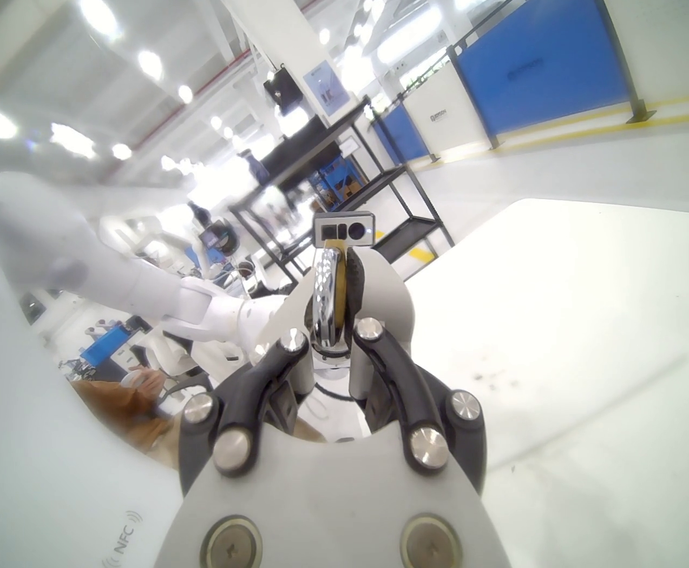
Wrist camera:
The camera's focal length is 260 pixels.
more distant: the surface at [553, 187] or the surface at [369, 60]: surface at [369, 60]
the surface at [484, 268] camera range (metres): 0.5
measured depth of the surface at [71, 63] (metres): 2.1
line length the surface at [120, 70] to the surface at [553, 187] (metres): 4.4
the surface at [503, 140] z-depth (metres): 2.8
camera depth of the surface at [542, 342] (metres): 0.4
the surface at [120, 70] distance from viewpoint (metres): 2.6
